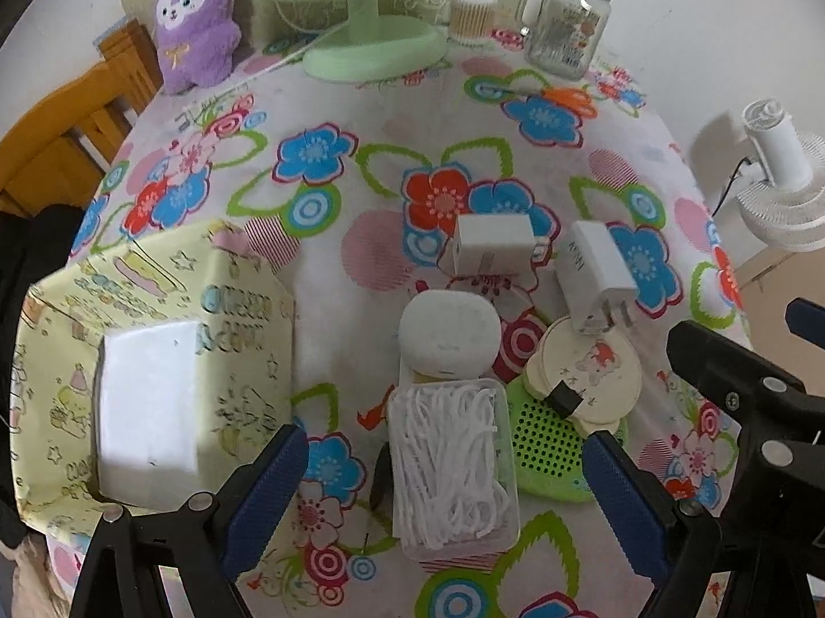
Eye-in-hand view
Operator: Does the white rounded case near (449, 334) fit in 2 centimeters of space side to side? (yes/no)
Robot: No
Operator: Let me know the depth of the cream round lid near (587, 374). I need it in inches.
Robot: 8 inches
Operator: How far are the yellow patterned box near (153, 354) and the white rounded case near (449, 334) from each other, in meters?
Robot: 0.21 meters
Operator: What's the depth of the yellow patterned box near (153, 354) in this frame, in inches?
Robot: 8 inches
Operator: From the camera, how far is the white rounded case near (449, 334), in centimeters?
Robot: 18 centimeters
